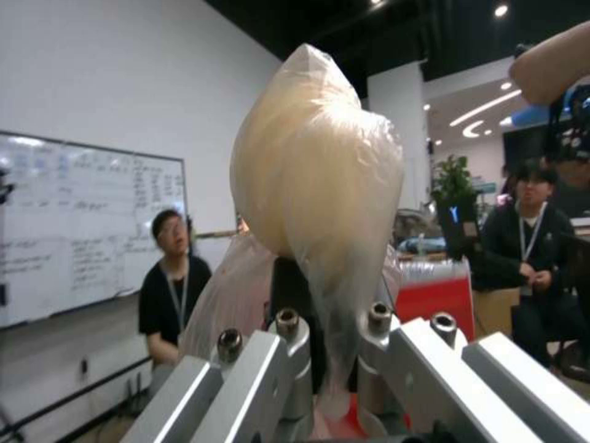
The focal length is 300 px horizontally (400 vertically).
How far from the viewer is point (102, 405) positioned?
94.20 inches

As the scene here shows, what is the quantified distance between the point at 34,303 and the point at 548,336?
3.16m

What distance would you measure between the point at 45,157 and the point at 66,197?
23.2 centimetres

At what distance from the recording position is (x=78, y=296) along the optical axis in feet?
6.95

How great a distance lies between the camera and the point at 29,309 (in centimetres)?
188.6

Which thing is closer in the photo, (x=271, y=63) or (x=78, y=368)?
(x=78, y=368)

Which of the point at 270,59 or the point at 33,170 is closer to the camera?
the point at 33,170

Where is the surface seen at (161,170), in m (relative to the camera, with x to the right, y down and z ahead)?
(-1.263, -0.385, 2.824)

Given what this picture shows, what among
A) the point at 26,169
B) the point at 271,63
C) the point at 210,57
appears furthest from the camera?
the point at 271,63

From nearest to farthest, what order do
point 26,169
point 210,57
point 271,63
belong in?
point 26,169, point 210,57, point 271,63

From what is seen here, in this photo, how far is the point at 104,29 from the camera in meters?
2.55

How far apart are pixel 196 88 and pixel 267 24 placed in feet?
5.06

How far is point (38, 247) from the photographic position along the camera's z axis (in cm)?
195.0

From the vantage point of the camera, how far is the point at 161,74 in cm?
300.2

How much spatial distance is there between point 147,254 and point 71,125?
0.94 metres

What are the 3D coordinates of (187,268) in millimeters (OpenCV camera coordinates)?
(-695, 213, 1934)

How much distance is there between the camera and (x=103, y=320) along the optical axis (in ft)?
7.97

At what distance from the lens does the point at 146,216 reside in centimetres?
264.3

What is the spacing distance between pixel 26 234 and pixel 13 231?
0.214 feet

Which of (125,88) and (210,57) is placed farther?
(210,57)

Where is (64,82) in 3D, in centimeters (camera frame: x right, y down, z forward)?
(-176.2, -81.8, 225.9)

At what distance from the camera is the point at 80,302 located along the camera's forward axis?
6.976ft

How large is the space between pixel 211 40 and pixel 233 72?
41.0 centimetres
